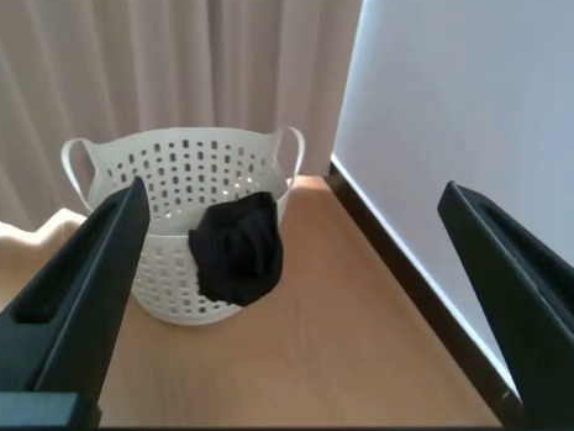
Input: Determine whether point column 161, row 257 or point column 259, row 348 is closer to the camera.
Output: Point column 161, row 257
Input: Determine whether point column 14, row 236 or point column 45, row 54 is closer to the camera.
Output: Point column 45, row 54
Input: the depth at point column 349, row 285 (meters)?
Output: 1.052 metres
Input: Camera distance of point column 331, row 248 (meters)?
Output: 1.146 metres
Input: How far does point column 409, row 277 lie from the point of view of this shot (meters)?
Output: 1.053 metres
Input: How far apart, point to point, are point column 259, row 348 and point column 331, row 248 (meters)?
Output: 0.376 metres
